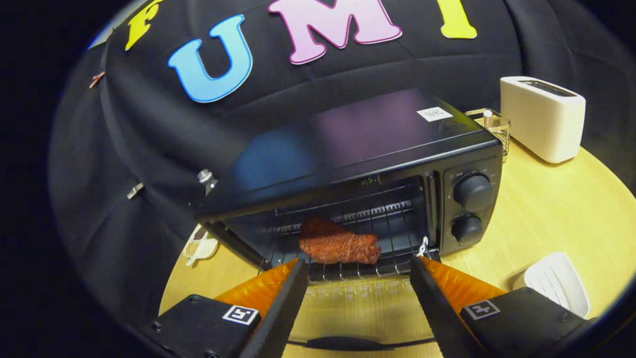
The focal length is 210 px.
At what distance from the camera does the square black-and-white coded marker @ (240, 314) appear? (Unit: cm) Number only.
7.0

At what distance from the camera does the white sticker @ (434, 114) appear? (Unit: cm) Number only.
19.6

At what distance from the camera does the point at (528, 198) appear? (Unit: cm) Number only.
21.9

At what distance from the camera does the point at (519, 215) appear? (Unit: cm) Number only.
21.1

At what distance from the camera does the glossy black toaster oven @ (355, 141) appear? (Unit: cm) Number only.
20.5

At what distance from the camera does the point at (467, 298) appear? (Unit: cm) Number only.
6.8

